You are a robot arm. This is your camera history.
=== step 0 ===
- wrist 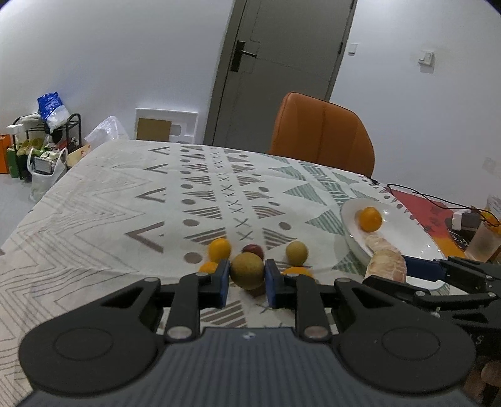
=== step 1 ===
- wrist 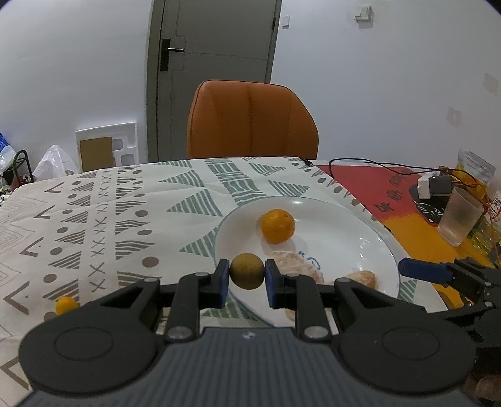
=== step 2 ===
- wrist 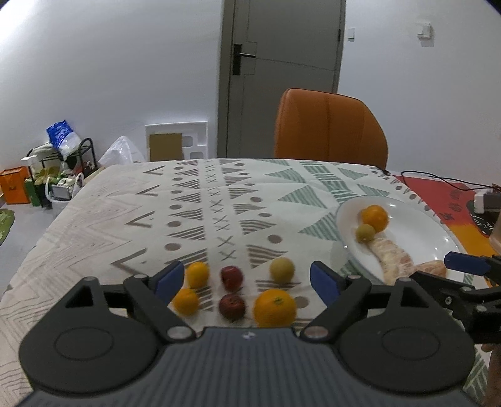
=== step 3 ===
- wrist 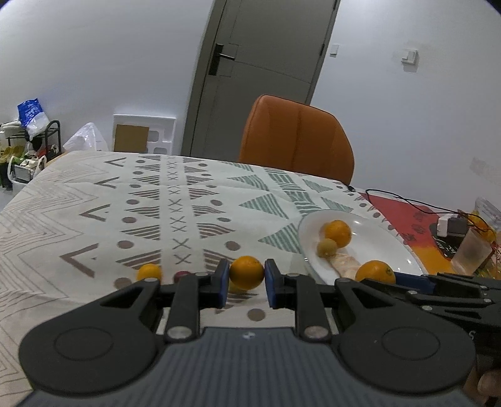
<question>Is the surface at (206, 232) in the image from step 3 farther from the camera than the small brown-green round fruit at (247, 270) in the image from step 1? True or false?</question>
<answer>true</answer>
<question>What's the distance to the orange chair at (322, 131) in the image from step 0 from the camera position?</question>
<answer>around 81.5 cm</answer>
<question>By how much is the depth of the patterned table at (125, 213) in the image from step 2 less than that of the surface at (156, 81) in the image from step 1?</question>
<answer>96.4 cm</answer>
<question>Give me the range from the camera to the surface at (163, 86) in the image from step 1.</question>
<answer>around 132.0 cm</answer>
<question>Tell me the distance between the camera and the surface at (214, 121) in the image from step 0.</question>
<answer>around 159.2 cm</answer>
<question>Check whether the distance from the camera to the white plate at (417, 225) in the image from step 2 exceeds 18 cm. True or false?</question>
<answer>true</answer>
